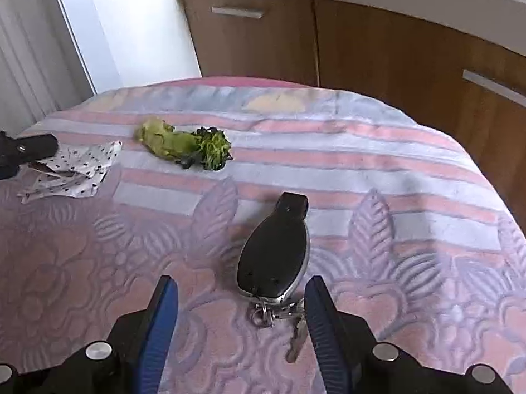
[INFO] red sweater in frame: False.
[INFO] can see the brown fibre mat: False.
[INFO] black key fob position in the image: <273, 254>
